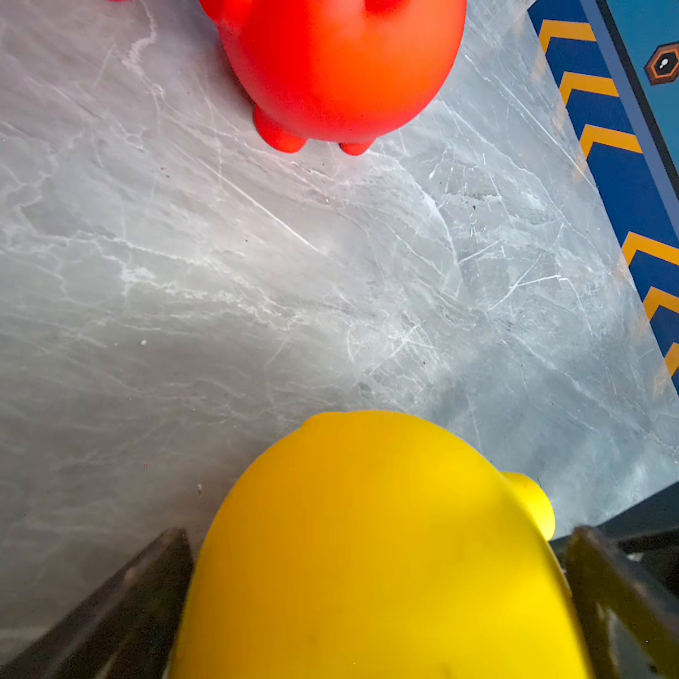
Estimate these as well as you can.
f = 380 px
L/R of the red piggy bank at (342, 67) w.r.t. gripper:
left
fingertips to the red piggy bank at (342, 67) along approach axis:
110 millimetres
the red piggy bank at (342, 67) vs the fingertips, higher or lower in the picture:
higher
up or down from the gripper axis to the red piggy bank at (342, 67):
up
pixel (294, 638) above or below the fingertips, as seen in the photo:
below
